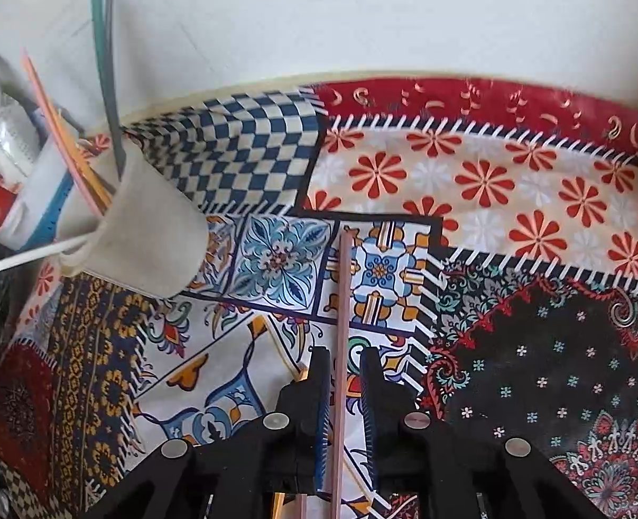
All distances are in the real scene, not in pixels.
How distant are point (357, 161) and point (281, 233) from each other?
0.246 feet

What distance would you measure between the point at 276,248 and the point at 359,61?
0.145 m

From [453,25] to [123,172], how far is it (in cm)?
21.4

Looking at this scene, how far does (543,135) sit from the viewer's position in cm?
18.1

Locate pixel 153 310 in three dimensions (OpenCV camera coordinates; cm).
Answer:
(-13.7, 4.0, 24.2)

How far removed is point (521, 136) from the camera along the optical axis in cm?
19.2

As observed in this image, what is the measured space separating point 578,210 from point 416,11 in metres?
0.162

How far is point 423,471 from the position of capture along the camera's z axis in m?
0.060

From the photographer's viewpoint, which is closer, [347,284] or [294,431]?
[294,431]

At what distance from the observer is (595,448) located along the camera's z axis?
11.1 cm

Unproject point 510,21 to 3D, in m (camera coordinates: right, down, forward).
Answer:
(0.107, -0.141, 0.127)

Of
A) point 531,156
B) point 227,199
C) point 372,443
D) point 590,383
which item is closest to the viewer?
point 372,443

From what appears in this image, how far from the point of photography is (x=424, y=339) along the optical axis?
17.1cm

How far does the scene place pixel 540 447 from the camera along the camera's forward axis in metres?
0.125

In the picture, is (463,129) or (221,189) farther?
(221,189)

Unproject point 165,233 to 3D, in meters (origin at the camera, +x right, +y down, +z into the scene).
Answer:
(-0.102, -0.018, 0.200)

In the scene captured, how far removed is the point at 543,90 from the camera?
15.2 centimetres

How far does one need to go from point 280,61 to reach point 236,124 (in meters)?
0.081

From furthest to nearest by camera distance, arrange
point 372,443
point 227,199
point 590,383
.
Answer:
point 227,199 > point 590,383 > point 372,443

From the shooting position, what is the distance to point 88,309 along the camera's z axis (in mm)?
274

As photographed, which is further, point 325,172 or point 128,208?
point 325,172

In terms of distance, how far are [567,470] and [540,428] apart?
1.38 inches

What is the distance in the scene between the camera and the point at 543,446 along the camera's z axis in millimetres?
125
